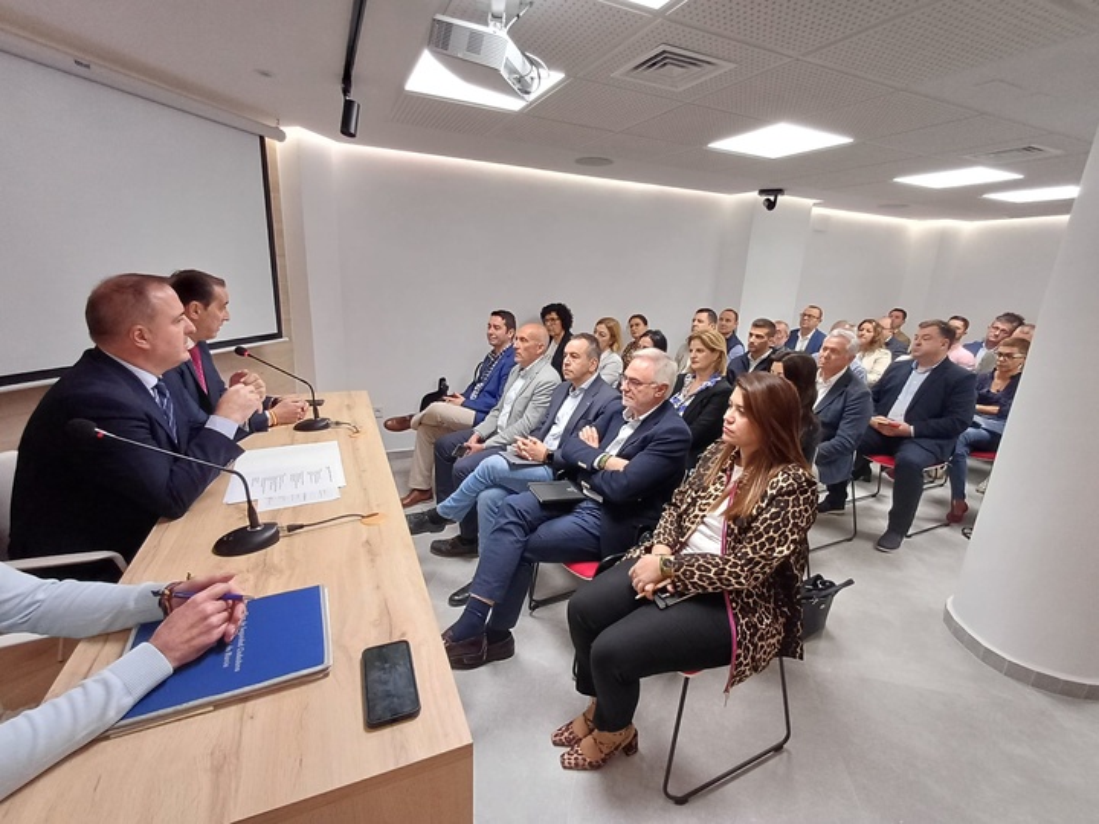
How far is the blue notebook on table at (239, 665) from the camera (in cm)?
82.2
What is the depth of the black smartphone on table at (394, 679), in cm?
79.3
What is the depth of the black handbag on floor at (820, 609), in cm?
207.0
